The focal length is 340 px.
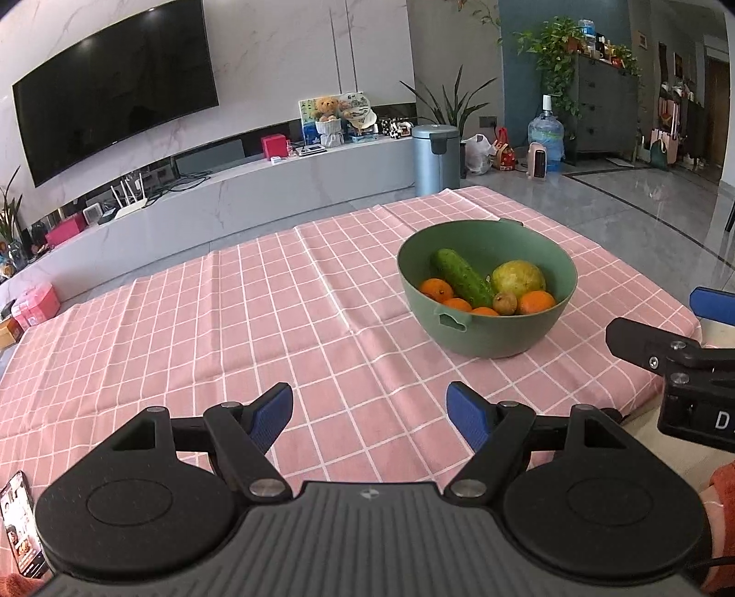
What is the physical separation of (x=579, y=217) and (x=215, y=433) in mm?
1861

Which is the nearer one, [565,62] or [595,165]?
[565,62]

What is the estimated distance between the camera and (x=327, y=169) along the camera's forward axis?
1.70m

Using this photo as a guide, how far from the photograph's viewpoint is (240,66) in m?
1.40

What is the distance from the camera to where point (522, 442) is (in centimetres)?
7.6

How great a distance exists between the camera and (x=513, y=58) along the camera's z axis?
1.86 metres

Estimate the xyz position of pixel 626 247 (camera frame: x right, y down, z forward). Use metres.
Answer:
(1.184, -0.274, 1.230)

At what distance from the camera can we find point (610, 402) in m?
0.27

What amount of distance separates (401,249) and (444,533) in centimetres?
33.9

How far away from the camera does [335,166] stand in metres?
1.70

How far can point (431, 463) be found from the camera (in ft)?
0.84

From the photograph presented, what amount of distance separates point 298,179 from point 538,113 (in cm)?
201.4

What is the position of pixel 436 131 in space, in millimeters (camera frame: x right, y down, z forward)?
(327, -841, 1468)

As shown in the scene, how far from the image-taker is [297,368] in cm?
35.7

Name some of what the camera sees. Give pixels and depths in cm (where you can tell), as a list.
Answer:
- yellow-green fruit [519,277]: 34.7 cm
- phone [21,528]
- cucumber [462,278]: 37.4 cm
- green bowl [487,338]: 29.2 cm

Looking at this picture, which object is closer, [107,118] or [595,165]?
[107,118]

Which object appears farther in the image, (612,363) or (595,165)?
(595,165)

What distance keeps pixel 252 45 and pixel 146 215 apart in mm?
1064
